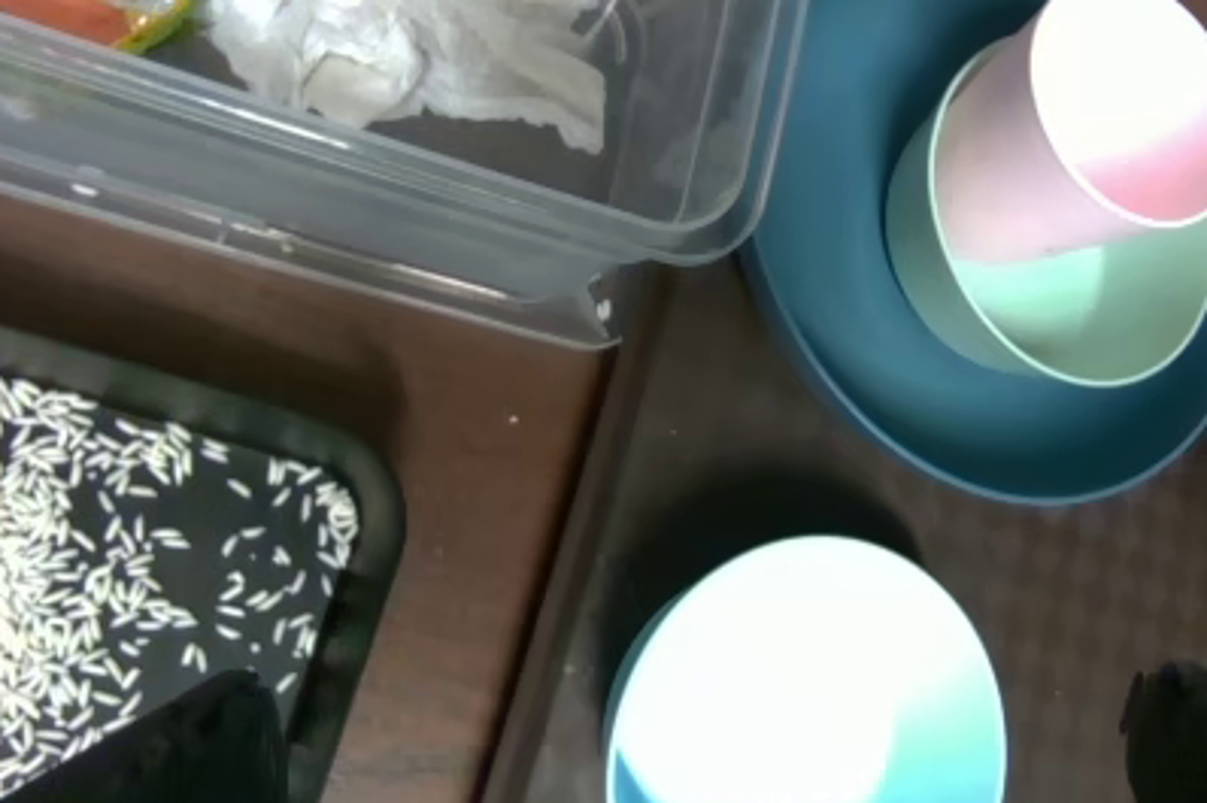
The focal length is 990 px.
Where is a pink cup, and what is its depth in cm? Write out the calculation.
Location: (1093, 137)
Opposite edges: (1052, 0), (1108, 242)
Apparent size = sqrt((1108 - 1052)^2 + (242 - 0)^2) = 248 px
True size ≈ 7.2 cm
Distance = focal length * true size / apparent size = 990 * 7.2 / 248 = 28.7 cm
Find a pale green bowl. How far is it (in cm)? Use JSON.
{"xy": [1087, 319], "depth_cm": 34.7}
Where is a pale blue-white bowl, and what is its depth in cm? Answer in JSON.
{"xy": [802, 731], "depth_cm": 30.8}
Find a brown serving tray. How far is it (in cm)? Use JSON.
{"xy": [1111, 586], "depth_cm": 36.7}
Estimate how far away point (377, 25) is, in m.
0.263
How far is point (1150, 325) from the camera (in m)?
0.343
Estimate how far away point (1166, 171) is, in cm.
30.4
